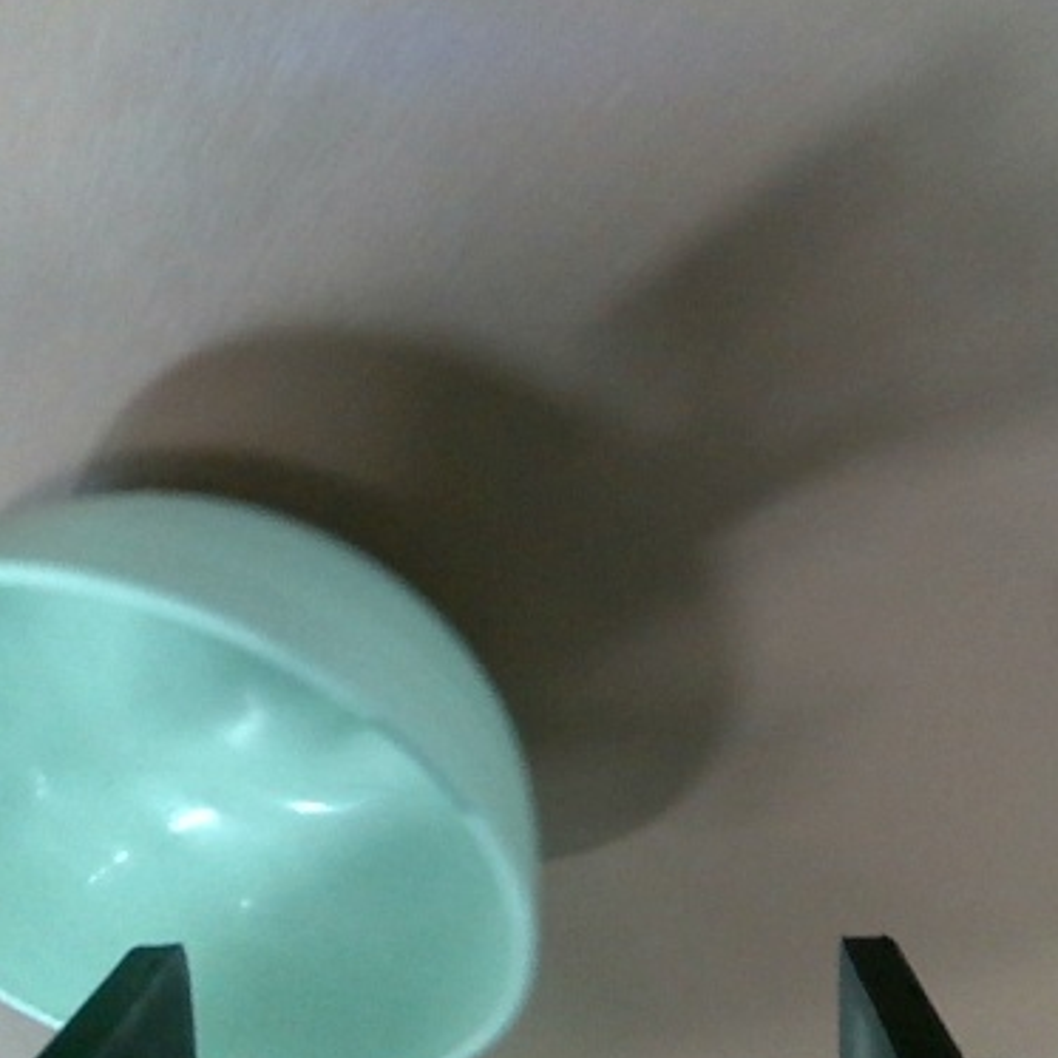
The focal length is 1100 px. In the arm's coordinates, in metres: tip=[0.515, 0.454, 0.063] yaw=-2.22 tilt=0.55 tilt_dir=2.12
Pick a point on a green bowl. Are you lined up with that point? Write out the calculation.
Green bowl: pixel (143, 719)
Going straight down, the gripper lands at: (612, 653)
Offset right in the image ~ -0.101 m
Offset up in the image ~ -0.024 m
Image right, in the arm's axes = (cos(yaw), sin(yaw)) = (cos(-2.22), sin(-2.22)) = (-0.605, -0.797)
Image up, in the arm's axes = (-sin(yaw), cos(yaw)) = (0.797, -0.605)
Move = offset right * image right + offset up * image up = -0.101 * (-0.605, -0.797) + (-0.024) * (0.797, -0.605) = (0.042, 0.095) m
Target = tip + move = (0.515, 0.454) + (0.042, 0.095) = (0.557, 0.549) m
Length of the move = sqrt(0.042**2 + 0.095**2) = 0.104 m
Lined up (within 0.02 m)? 0.104 >= 0.02, so no
